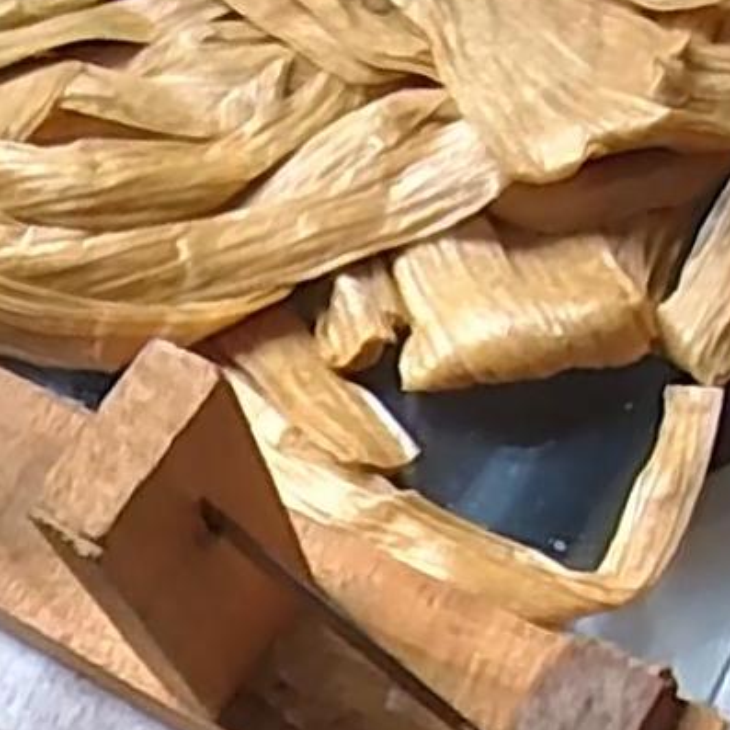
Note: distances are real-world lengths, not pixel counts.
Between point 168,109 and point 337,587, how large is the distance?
174 mm

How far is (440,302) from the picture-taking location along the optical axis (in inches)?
15.38

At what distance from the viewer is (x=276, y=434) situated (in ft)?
1.26

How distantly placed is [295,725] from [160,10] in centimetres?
25.7

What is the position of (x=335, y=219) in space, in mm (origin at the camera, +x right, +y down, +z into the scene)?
(-9, -45, 404)

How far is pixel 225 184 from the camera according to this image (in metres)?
0.41

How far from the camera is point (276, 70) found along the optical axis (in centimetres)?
43.0

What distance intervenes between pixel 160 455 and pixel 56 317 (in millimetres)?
151

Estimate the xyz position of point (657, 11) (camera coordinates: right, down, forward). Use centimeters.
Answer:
(9.7, -11.7, 42.1)

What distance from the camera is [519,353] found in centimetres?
37.4

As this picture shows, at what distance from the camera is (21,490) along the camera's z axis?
0.38m

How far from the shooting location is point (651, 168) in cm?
40.7

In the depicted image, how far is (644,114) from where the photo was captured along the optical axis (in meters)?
0.39

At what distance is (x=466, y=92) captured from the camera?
40.7 cm

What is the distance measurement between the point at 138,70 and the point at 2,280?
9.5 centimetres

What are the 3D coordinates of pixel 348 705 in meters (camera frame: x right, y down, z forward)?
(-0.004, 0.080, 0.325)
